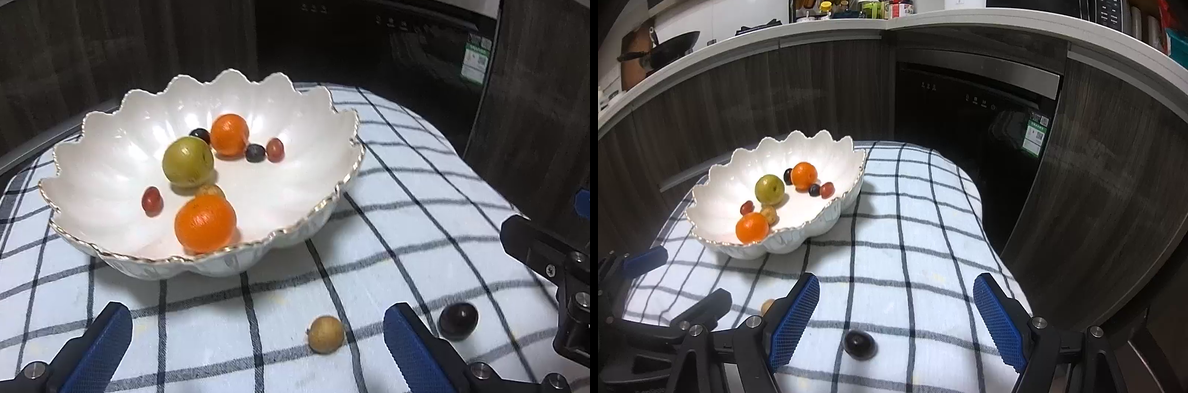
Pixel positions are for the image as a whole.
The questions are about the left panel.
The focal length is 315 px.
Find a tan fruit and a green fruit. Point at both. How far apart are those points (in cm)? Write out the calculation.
Tan fruit: pixel (326, 335), depth ≈ 17.4 cm
Green fruit: pixel (188, 161), depth ≈ 27.0 cm
Gap across the image ≈ 15.7 cm
Depth gap = 27.0 − 17.4 = 9.6 cm
Distance = √(gap across the image² + depth gap²) = √(15.7² + 9.6²) = 18.4 cm
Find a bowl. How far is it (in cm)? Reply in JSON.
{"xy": [98, 154], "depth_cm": 29.9}
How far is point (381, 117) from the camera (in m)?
0.389
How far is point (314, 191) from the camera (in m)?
0.270
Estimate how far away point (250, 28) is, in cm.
75.3
